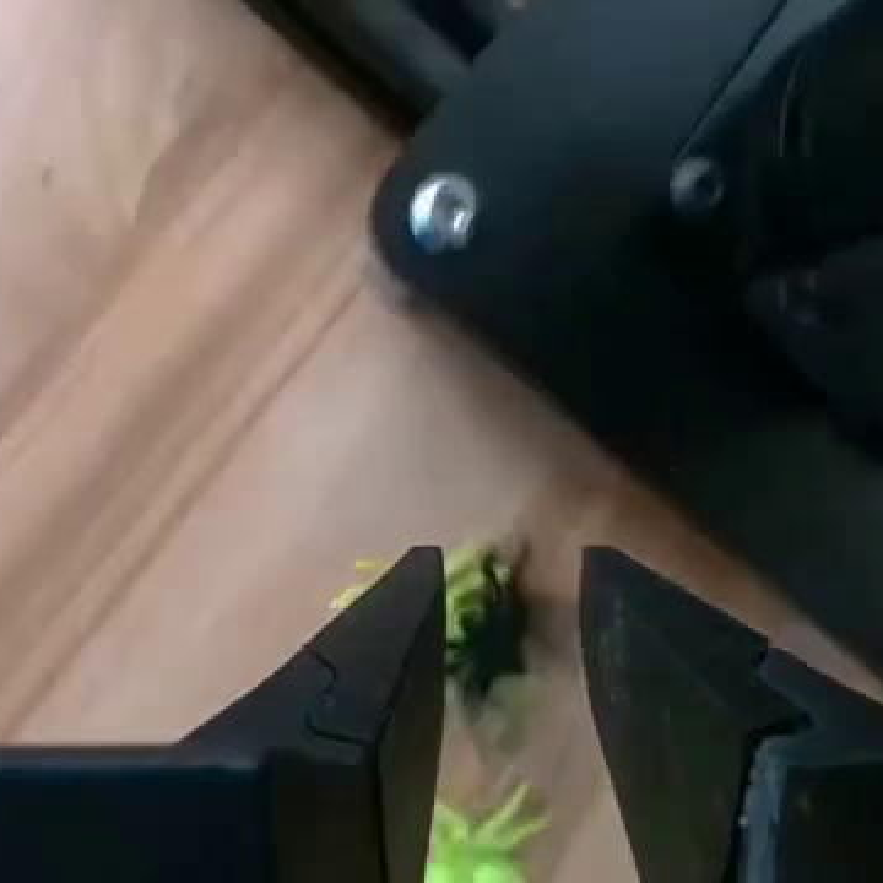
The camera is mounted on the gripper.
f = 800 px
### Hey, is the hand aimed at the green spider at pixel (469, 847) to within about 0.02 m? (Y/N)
N

